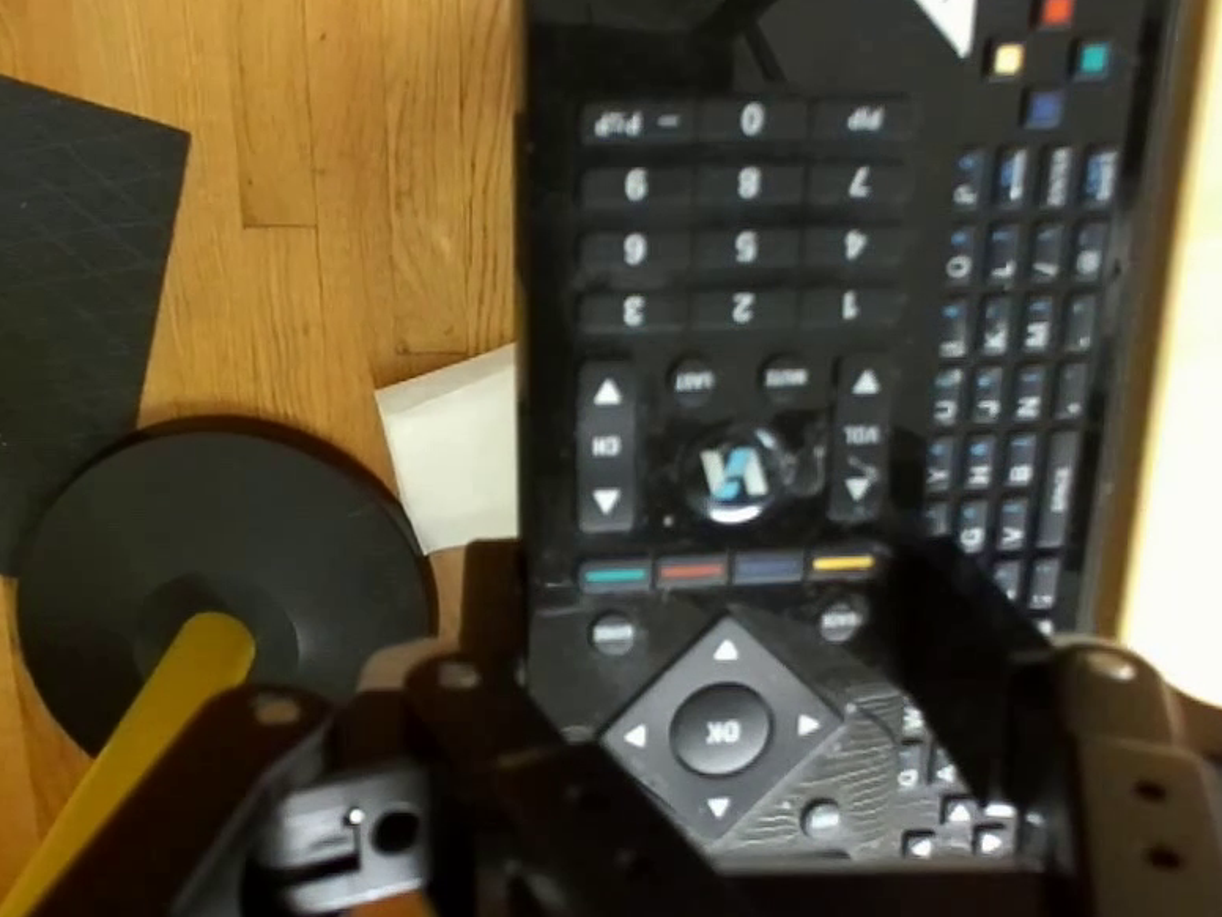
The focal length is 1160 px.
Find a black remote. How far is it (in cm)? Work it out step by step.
Pixel: (844, 202)
Edge pixels: (525, 375), (1131, 375)
Apparent span = 1131 − 525 = 606 px
Physical span ≈ 8.6 cm
Distance = focal length × physical span / apparent span = 1160 × 8.6 / 606 = 16.5 cm
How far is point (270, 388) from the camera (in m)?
0.936
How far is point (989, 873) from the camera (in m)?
0.096
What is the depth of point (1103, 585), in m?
0.184
